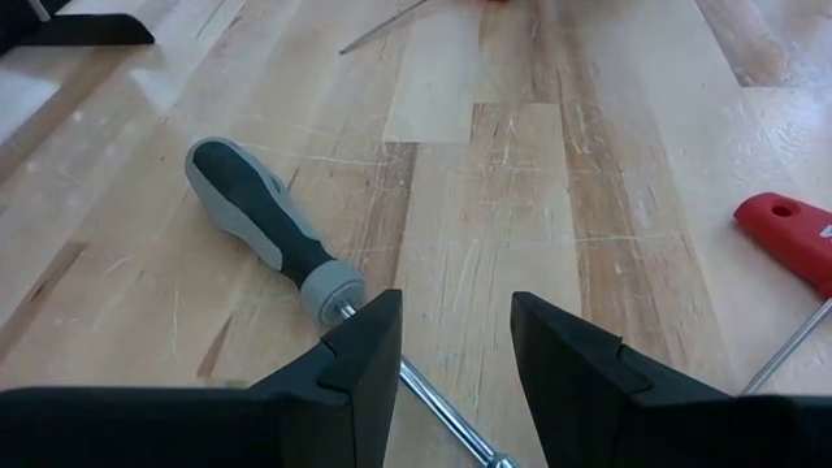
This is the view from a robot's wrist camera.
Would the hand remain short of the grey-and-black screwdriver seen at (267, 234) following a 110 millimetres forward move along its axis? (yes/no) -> no
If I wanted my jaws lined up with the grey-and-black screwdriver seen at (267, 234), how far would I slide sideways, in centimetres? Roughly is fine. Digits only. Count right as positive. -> -7
